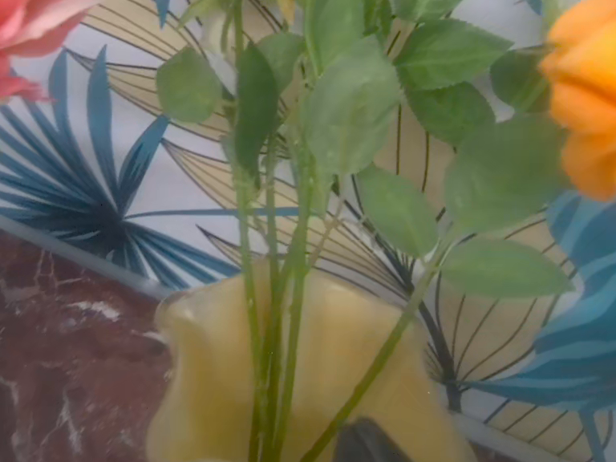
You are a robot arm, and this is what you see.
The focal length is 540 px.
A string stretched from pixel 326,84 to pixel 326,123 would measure seventeen millimetres.
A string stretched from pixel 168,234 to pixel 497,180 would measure three hundred sixty-seven millimetres.
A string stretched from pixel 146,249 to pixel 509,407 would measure three hundred sixty millimetres.
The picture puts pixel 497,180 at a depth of two hundred seventy-eight millimetres.
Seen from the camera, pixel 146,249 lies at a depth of five hundred eighty-six millimetres.
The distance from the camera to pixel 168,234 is five hundred sixty-three millimetres.
